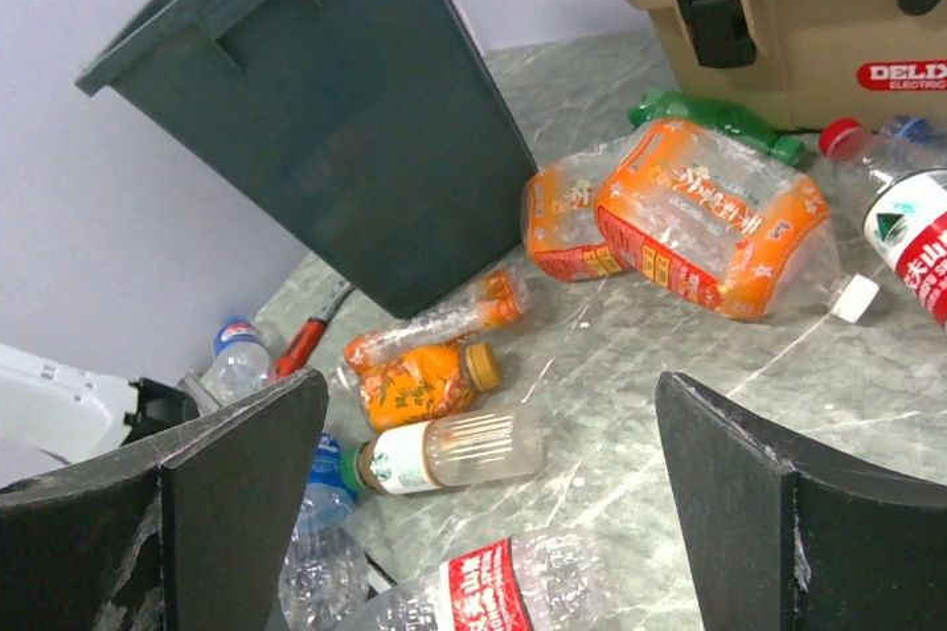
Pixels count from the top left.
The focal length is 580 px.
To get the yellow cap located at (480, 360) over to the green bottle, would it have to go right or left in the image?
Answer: right
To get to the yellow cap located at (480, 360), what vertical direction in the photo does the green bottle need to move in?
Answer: down
